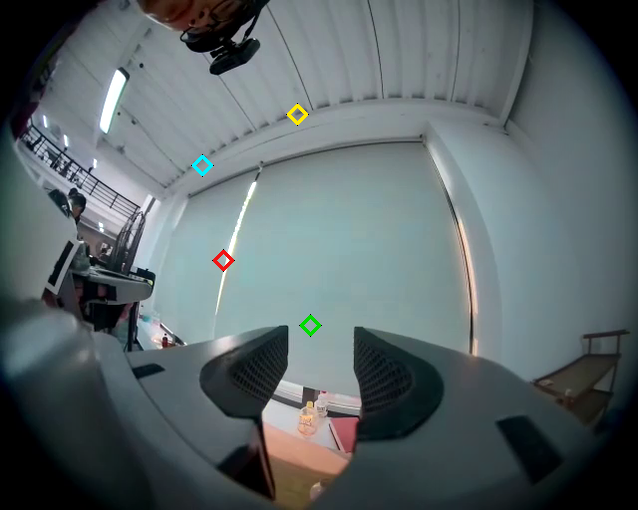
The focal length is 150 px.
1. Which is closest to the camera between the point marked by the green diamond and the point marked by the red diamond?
point marked by the green diamond
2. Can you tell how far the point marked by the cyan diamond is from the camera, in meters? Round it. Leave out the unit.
1.7
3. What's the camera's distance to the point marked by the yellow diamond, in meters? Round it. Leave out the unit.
1.3
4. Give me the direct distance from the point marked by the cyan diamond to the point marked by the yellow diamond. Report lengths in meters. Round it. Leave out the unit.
1.6
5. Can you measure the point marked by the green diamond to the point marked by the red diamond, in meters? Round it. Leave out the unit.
1.0
